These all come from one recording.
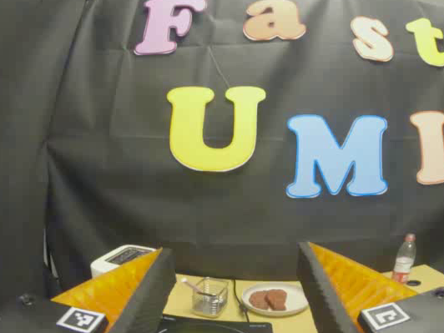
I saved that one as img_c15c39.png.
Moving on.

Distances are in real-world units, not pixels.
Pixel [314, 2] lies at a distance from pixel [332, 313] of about 125.0 cm.
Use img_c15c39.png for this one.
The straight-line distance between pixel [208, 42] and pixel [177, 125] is 39.8 cm.
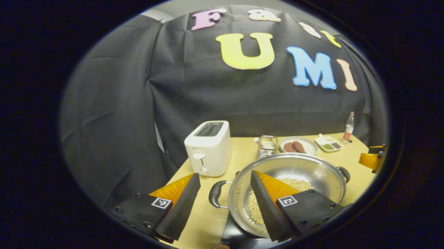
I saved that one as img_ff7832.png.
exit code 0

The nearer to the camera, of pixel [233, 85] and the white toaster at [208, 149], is the white toaster at [208, 149].
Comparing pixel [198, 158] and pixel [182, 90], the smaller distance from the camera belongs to pixel [198, 158].
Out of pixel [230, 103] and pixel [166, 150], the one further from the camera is pixel [166, 150].
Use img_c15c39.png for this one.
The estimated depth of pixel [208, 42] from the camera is 94.2 cm.
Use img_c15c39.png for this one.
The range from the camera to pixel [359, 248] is 83.4 cm.
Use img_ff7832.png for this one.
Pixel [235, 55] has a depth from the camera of 50.1 cm.
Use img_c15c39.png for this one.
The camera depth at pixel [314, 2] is 90.4 cm.
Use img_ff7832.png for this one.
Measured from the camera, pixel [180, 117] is 68.7 cm away.
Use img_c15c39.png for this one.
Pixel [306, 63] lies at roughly 90.1 cm from the camera.
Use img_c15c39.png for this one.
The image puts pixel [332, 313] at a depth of 8.3 cm.
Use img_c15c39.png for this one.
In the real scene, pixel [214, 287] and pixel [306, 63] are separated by 93.1 cm, point to point.
